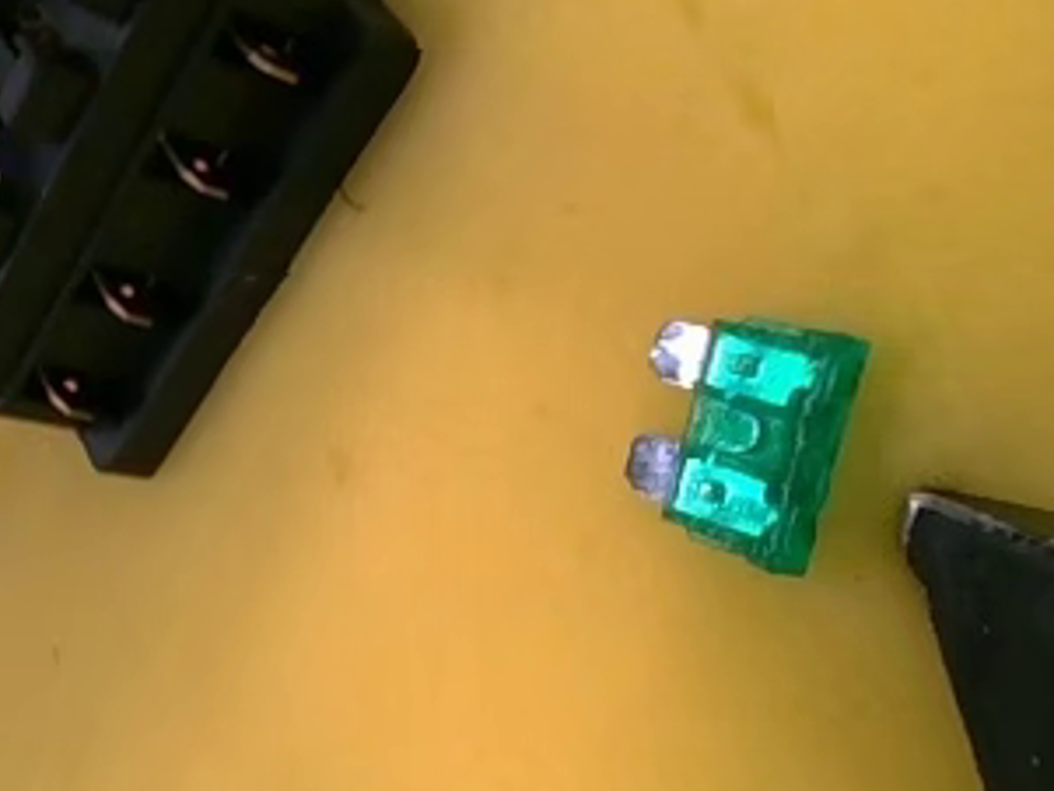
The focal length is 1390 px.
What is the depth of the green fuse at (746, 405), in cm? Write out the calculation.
Physical size ≈ 1.7 cm
Edge pixels: (710, 538), (770, 322)
Apparent size = sqrt((770 - 710)^2 + (538 - 322)^2) = 224 px
Distance from the camera = focal length * physical size / apparent size = 1390 * 1.7 / 224 = 10.5 cm
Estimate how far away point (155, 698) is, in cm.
16.4
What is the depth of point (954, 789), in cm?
9.4
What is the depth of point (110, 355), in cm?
16.2
